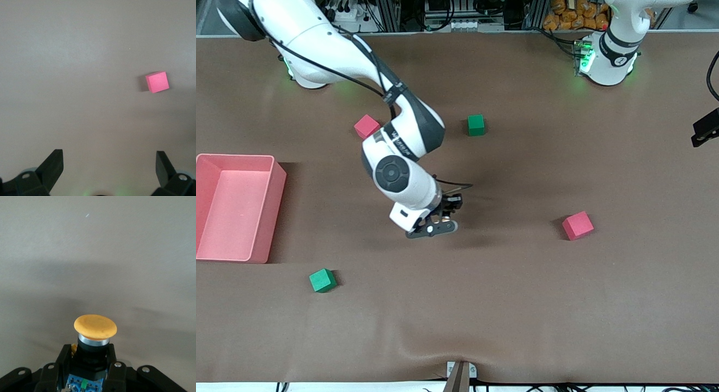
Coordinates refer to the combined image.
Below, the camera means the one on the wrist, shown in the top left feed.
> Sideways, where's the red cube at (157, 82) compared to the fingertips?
138mm right.
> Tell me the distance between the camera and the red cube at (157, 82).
534mm.
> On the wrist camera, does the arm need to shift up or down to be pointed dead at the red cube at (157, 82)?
Up.
